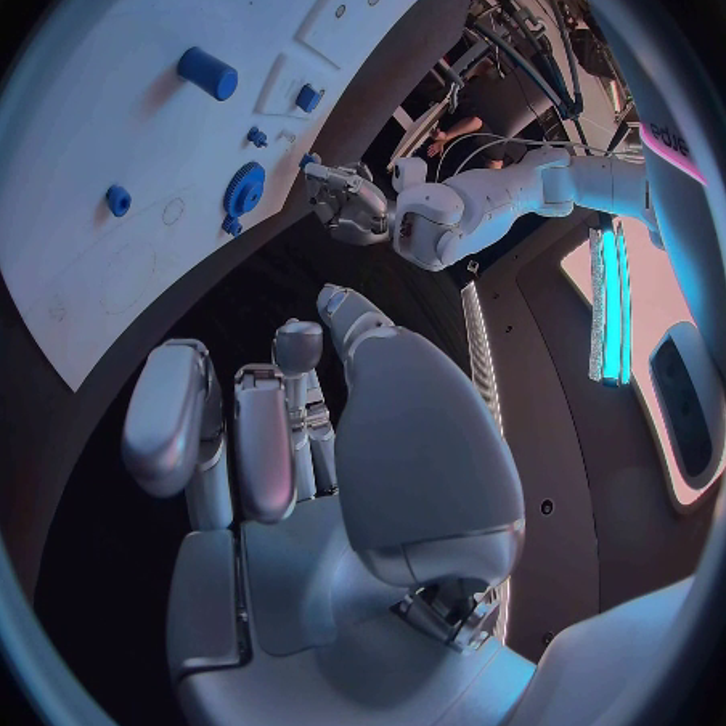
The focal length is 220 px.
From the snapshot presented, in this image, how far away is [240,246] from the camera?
30.3cm

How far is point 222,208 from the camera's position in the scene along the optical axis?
19.7 cm

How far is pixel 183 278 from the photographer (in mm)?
216

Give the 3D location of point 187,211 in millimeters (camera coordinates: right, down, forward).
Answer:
(-170, -121, 148)

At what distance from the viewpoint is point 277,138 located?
0.197m

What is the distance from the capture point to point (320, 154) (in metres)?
0.329

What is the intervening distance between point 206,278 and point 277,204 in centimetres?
15.5

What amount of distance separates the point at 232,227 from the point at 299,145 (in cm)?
14.1

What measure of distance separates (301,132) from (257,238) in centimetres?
17.3

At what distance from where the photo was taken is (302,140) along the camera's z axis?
245 millimetres

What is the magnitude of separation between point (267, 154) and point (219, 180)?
0.247ft

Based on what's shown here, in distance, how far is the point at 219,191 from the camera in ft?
0.572

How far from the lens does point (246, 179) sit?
189 millimetres

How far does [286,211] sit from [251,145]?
214mm

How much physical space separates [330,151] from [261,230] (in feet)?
0.626

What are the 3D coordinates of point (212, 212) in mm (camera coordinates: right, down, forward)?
(-168, -138, 187)

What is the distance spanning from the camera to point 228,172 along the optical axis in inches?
6.62

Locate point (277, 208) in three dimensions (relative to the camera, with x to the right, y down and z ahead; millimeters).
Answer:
(-148, -219, 323)

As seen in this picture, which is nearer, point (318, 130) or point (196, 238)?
point (196, 238)
